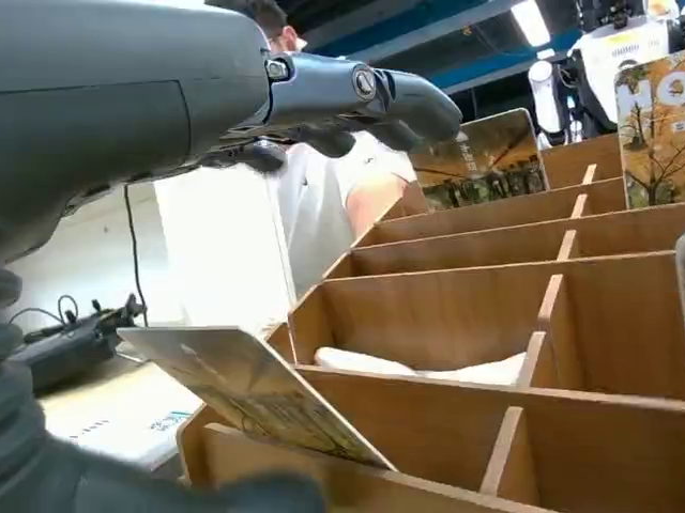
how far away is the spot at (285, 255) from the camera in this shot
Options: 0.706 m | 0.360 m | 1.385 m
0.706 m
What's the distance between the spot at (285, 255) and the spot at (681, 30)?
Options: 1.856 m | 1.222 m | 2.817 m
1.856 m
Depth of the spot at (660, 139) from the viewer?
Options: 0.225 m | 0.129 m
0.129 m
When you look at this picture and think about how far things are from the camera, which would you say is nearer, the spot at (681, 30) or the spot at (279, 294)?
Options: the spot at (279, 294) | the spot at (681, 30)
the spot at (279, 294)
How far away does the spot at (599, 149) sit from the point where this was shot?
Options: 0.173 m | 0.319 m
0.173 m
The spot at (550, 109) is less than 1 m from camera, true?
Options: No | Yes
No
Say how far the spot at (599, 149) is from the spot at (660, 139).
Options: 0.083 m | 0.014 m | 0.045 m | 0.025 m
0.045 m
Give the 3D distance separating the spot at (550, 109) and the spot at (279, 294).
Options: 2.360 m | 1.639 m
1.639 m
